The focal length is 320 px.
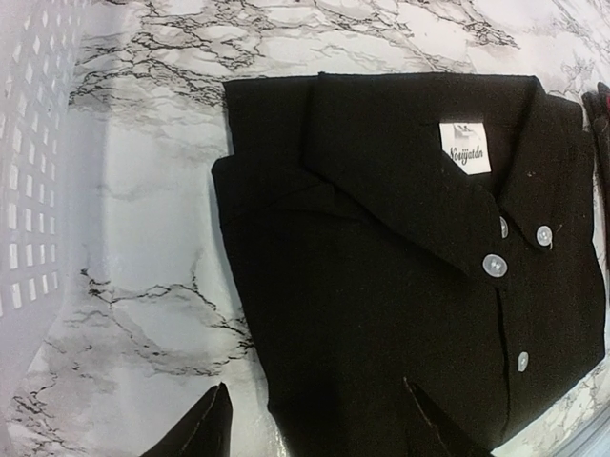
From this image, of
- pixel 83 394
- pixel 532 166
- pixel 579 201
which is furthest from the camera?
pixel 579 201

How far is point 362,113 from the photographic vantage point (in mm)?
125

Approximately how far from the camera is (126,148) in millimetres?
125

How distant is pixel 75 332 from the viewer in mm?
116

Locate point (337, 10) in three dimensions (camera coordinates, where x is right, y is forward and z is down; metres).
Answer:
(0.016, 0.155, -0.130)

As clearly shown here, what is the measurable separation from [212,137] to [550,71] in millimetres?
297

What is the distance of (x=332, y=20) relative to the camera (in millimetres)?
154

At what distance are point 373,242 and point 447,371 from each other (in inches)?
2.98

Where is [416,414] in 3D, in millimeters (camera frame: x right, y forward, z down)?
(28, 74, 48)

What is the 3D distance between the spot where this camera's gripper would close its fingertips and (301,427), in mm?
40

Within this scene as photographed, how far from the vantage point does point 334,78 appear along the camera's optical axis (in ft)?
0.430

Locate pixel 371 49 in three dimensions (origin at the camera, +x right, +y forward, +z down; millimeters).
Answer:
(34, 160, -105)

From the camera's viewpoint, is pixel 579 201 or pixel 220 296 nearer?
pixel 220 296

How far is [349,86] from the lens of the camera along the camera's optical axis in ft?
0.423

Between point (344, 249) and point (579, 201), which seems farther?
point (579, 201)

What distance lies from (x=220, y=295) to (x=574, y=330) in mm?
233

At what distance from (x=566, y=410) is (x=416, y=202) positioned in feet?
0.964

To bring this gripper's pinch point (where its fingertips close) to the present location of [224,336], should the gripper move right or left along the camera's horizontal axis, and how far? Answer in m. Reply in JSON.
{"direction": "left", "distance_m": 0.040}

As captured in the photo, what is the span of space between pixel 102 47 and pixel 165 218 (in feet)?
0.322

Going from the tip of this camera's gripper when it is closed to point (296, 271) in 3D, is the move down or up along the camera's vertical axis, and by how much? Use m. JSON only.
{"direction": "up", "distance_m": 0.039}

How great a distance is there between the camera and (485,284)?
0.466 ft

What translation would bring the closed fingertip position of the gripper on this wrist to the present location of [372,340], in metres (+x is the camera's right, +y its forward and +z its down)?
(0.024, 0.033, -0.010)

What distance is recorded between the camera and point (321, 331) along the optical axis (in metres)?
0.120

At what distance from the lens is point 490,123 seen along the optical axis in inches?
5.88

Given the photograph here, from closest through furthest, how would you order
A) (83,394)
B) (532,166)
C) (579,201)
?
1. (83,394)
2. (532,166)
3. (579,201)

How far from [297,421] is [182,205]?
0.345ft

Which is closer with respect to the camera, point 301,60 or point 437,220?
point 437,220
